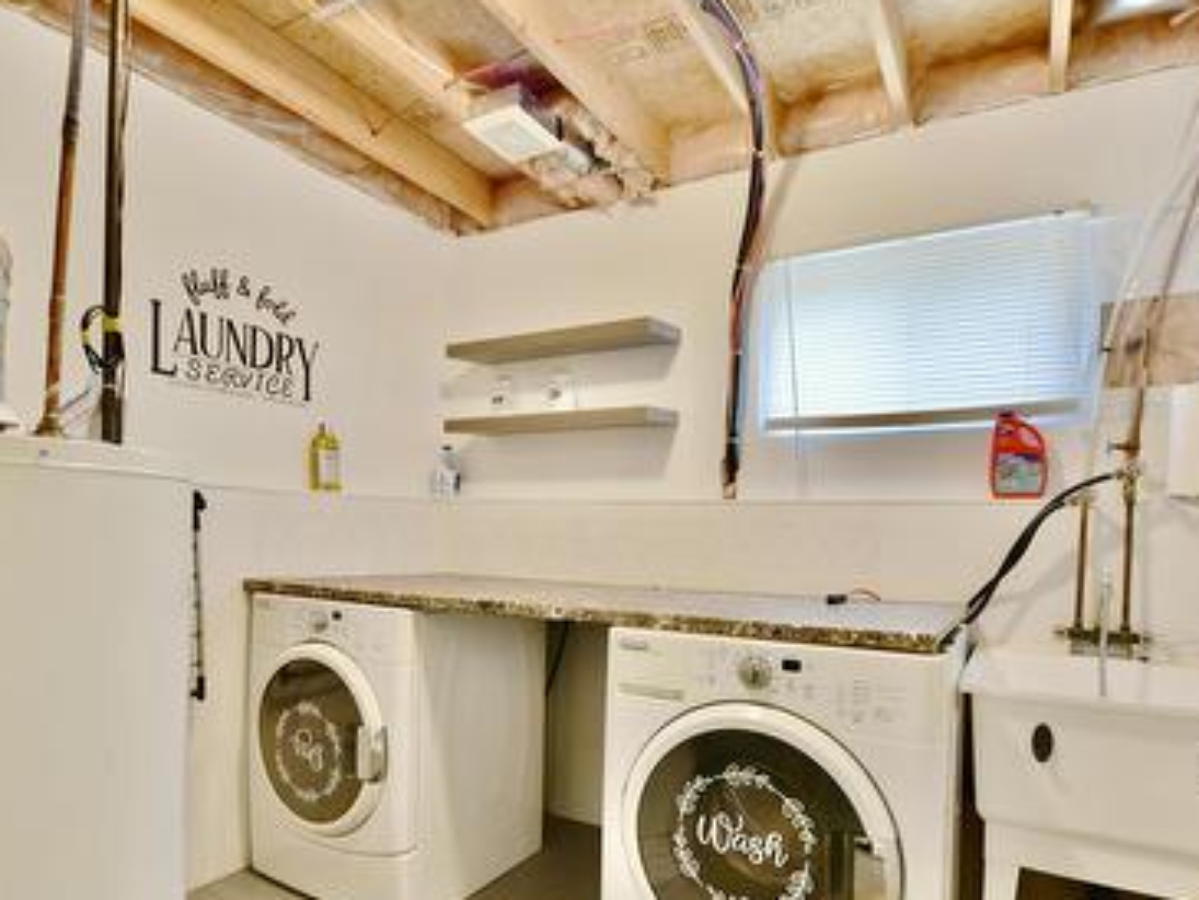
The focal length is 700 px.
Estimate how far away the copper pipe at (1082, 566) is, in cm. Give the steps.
Edge pixels: (1084, 496), (1079, 636)
Real size ~ 37.0 cm
Size in pixels = sqrt((1084 - 1079)**2 + (636 - 496)**2) = 140 px
Depth = focal length * real size / size in pixels = 700 * 37.0 / 140 = 185.0 cm
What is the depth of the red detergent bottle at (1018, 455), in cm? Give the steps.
Edge pixels: (1018, 413), (1018, 499)
Real size ~ 24.3 cm
Size in pixels = 499 - 413 = 86 px
Depth = focal length * real size / size in pixels = 700 * 24.3 / 86 = 197.8 cm
